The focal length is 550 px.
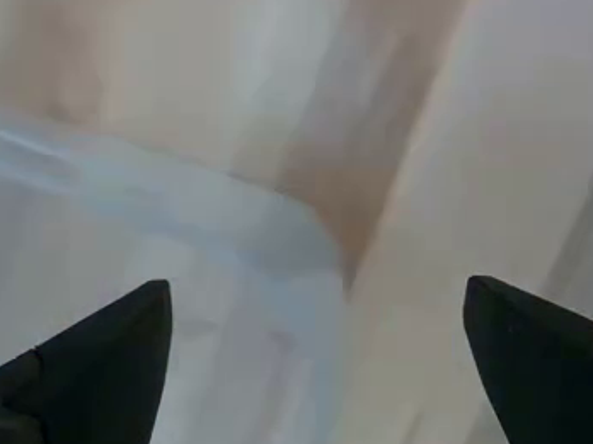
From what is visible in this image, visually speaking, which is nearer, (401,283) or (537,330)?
(537,330)

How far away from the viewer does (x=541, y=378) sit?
0.275ft

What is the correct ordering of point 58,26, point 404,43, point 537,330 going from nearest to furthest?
point 537,330
point 404,43
point 58,26

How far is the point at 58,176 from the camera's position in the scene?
0.568 feet

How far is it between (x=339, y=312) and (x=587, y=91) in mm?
84

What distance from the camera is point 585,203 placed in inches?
5.49

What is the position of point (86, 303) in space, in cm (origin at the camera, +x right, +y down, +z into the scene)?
(-6.9, 2.7, 17.8)

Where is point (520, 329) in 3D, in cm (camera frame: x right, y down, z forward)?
(3.5, 1.7, 8.8)

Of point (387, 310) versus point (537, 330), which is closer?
point (537, 330)

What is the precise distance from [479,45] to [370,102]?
30 millimetres

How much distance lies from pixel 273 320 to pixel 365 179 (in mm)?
50

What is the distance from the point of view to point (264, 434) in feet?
0.558

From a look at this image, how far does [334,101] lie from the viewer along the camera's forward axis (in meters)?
0.150

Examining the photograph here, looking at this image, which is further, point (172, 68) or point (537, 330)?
point (172, 68)

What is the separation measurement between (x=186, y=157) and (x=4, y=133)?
6.6 cm

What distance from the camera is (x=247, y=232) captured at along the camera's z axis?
0.529ft

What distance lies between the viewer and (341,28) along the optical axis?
5.75 inches

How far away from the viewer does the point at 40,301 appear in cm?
18.2

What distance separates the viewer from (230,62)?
0.154 meters

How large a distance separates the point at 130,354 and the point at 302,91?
93 mm

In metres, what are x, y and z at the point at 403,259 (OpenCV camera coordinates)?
(0.029, 0.010, 0.152)

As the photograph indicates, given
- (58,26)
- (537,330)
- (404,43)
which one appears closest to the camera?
(537,330)
